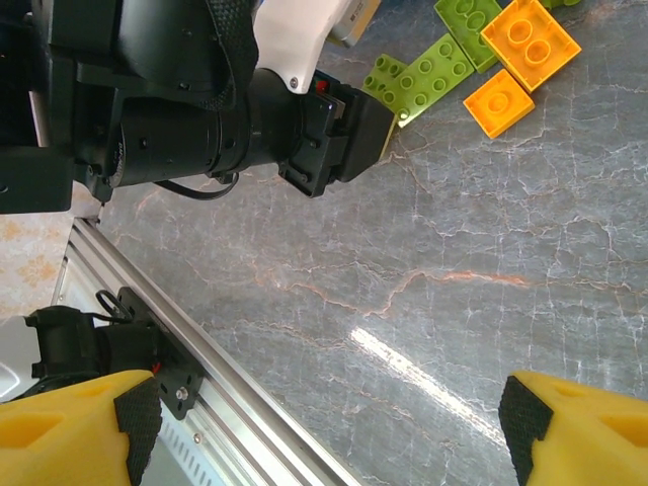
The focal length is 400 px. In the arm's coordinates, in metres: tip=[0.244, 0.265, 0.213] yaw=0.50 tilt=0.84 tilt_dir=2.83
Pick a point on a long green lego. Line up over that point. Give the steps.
Long green lego: at (441, 66)
Where the gripper would land: (520, 324)
Error right in the image ≈ -0.037 m
Error up in the image ≈ 0.179 m
Image right, in the arm's axes = (cos(yaw), sin(yaw)) = (cos(0.50), sin(0.50)) = (0.878, 0.479)
Image up, in the arm's axes = (-sin(yaw), cos(yaw)) = (-0.479, 0.878)
Move = error right × image right + error up × image up = -0.037 × (0.878, 0.479) + 0.179 × (-0.479, 0.878) = (-0.118, 0.139) m
Goal = tip + move = (0.244, 0.265) + (-0.118, 0.139) = (0.126, 0.404) m
Length of the move = √((-0.118)² + 0.139²) = 0.182 m
Lined up to begin with (within 0.02 m)? 0.182 ≥ 0.02, so no
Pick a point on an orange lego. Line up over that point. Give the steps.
Orange lego: at (530, 43)
Where the gripper would land: (520, 324)
Error right in the image ≈ 0.022 m
Error up in the image ≈ 0.166 m
Image right, in the arm's axes = (cos(yaw), sin(yaw)) = (cos(0.50), sin(0.50)) = (0.878, 0.479)
Image up, in the arm's axes = (-sin(yaw), cos(yaw)) = (-0.479, 0.878)
Move = error right × image right + error up × image up = 0.022 × (0.878, 0.479) + 0.166 × (-0.479, 0.878) = (-0.060, 0.156) m
Goal = tip + move = (0.244, 0.265) + (-0.060, 0.156) = (0.184, 0.421) m
Length of the move = √((-0.060)² + 0.156²) = 0.167 m
Lined up to begin with (within 0.02 m)? 0.167 ≥ 0.02, so no
